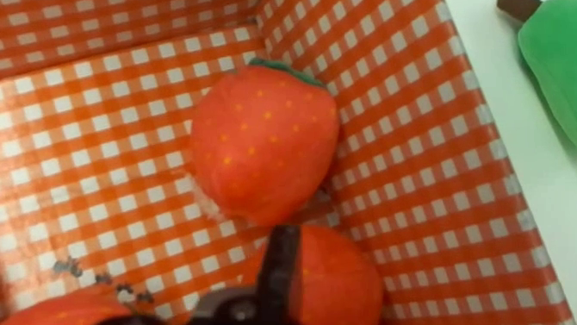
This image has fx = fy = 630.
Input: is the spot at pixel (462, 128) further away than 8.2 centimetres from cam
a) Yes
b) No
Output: a) Yes
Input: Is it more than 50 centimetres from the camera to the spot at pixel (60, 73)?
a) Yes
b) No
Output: b) No
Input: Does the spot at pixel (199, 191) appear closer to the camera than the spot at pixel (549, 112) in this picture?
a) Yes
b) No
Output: a) Yes
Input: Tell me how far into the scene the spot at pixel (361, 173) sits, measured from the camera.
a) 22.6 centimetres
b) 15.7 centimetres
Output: a) 22.6 centimetres
